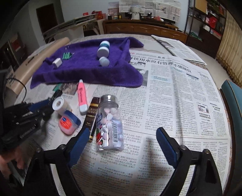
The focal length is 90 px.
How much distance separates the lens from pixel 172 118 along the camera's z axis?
0.147 m

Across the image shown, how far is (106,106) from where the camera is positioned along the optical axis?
0.435ft

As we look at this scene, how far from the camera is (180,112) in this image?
0.150 m

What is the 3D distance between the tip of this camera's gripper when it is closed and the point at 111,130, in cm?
2.6

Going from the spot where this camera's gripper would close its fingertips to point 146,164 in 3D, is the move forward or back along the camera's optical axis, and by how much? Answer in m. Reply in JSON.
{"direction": "back", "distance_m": 0.020}

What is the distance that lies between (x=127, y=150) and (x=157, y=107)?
9.1 cm

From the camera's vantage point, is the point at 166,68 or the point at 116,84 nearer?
the point at 116,84

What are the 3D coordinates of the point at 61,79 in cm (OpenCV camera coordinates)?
(-16.4, -6.4, 20.1)

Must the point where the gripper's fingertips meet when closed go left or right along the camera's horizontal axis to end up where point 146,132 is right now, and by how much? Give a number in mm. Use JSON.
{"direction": "right", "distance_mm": 36}

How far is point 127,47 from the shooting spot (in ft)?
0.767

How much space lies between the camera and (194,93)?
17.6cm

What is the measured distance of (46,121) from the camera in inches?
5.91

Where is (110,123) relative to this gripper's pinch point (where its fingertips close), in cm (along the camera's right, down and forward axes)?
(-1.7, -1.0, -1.6)

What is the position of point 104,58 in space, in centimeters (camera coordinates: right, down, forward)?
(-4.8, -11.3, 21.4)

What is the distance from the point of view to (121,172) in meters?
0.106

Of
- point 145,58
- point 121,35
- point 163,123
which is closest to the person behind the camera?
point 163,123

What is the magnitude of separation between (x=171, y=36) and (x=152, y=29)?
0.424 m

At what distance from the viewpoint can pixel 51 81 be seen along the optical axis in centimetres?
20.4

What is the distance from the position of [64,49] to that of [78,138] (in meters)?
0.436

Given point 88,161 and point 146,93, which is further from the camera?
point 146,93

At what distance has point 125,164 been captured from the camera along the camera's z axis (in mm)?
111

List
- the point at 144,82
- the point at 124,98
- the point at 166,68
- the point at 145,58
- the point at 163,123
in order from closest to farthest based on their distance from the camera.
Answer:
the point at 163,123 < the point at 124,98 < the point at 144,82 < the point at 166,68 < the point at 145,58

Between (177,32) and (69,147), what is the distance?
2.239m

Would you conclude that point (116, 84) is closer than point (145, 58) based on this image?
Yes

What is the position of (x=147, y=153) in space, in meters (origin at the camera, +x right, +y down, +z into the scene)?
(0.036, 0.074, 0.119)

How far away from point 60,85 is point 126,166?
0.789 feet

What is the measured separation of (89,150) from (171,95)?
183 mm
